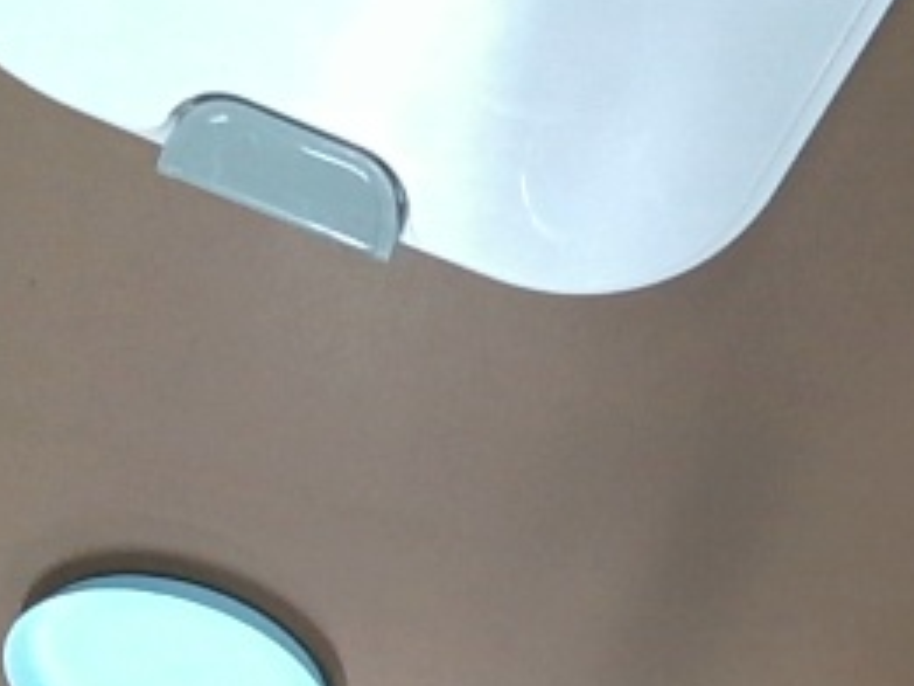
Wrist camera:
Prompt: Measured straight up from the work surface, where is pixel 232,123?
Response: 15.4 centimeters

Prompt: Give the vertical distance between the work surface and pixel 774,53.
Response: 14.8 centimeters

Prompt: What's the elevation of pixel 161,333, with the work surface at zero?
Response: 0.0 centimeters

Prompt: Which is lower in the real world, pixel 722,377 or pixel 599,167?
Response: pixel 722,377

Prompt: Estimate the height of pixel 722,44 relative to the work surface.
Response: 14.8 centimeters

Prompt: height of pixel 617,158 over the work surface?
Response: 15.0 centimeters

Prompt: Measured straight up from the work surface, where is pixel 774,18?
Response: 14.7 centimeters

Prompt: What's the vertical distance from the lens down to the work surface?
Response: 46.8 centimeters

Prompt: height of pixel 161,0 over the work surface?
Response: 15.2 centimeters

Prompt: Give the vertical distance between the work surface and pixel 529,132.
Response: 15.1 centimeters

